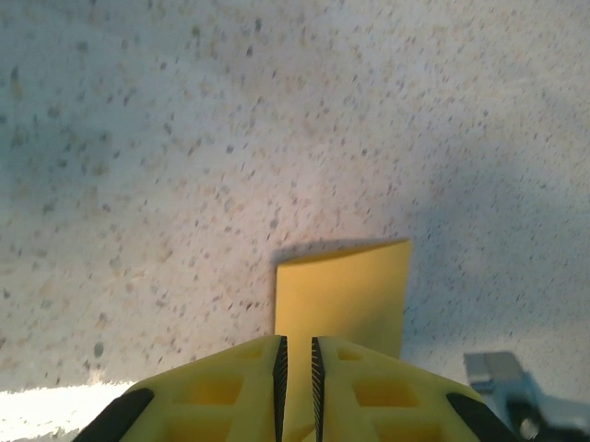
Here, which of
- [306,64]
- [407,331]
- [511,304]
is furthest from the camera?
[511,304]

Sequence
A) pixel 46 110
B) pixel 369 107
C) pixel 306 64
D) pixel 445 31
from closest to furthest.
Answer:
pixel 46 110 < pixel 306 64 < pixel 369 107 < pixel 445 31

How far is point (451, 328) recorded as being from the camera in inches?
10.09

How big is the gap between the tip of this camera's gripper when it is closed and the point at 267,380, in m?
0.028

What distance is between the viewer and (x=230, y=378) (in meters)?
0.069

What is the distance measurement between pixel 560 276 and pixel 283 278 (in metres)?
0.317

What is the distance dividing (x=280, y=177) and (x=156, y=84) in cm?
6.3

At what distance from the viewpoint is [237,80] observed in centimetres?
14.5

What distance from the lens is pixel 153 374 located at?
0.479ft

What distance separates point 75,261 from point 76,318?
0.021 meters

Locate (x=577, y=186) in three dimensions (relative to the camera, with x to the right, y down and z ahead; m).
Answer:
(0.265, -0.032, 0.332)

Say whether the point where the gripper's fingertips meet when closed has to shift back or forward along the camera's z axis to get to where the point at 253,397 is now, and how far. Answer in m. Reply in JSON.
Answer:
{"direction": "back", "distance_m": 0.032}

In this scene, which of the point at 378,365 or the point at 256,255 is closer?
the point at 378,365

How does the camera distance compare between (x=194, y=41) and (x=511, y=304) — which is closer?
(x=194, y=41)

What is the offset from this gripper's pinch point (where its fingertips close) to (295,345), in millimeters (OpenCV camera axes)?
(-1, 29, 86)

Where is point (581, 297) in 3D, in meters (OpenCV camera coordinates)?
(0.308, 0.083, 0.381)

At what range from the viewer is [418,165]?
21.1 cm

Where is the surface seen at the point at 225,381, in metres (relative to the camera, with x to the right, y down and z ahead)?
(-0.014, 0.031, 0.070)

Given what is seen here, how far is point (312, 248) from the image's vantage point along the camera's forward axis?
0.179 meters

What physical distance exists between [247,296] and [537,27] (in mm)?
277

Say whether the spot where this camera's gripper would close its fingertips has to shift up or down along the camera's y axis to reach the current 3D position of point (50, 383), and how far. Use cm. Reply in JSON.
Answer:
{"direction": "down", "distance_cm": 2.4}

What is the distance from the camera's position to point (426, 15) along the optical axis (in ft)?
0.640

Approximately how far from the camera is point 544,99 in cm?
27.6

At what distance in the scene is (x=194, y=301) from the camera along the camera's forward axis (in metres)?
0.151

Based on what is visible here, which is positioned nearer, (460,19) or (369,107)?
(369,107)

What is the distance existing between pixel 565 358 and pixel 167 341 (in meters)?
0.431
